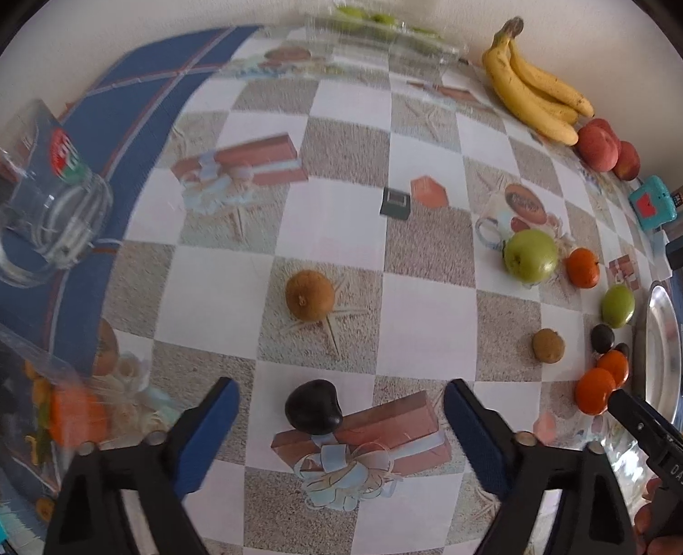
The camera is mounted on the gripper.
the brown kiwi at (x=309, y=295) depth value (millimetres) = 136
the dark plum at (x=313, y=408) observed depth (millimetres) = 120
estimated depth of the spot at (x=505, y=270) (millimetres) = 184
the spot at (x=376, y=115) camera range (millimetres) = 211
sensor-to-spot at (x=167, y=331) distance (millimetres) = 140
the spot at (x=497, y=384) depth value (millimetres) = 155
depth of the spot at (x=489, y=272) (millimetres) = 181
